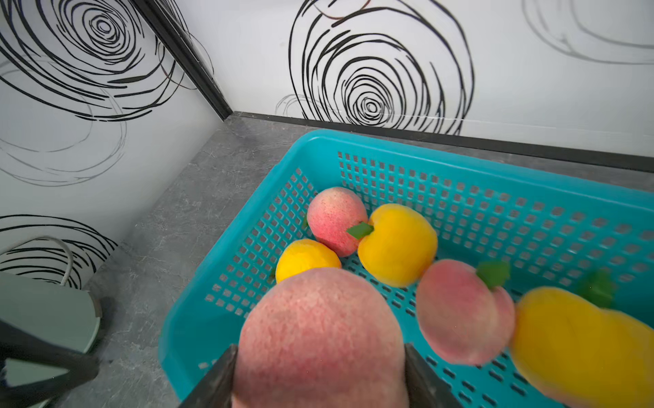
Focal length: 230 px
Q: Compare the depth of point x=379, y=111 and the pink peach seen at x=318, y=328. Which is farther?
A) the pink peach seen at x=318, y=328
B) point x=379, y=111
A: B) point x=379, y=111
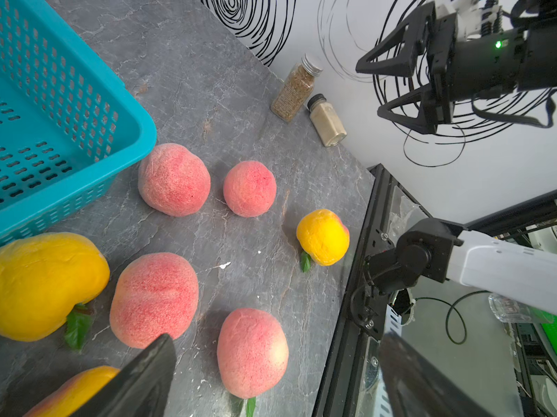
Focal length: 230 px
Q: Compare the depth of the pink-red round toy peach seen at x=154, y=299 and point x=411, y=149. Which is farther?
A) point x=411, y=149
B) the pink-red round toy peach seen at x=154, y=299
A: A) point x=411, y=149
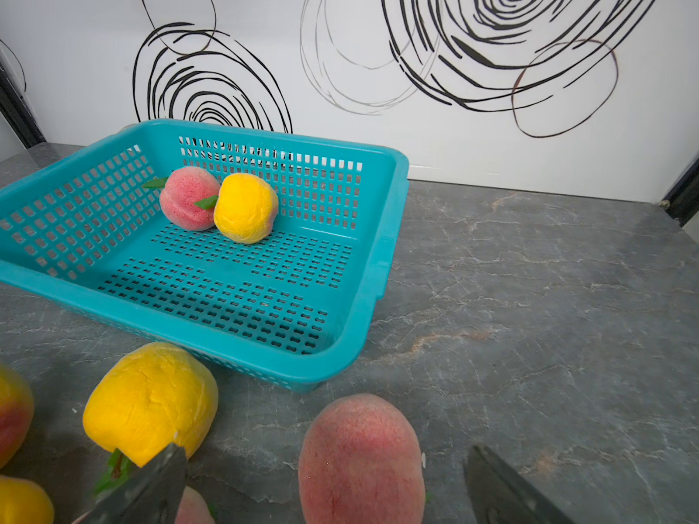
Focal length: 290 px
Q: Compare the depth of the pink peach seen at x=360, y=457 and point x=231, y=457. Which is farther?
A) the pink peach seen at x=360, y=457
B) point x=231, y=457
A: B) point x=231, y=457
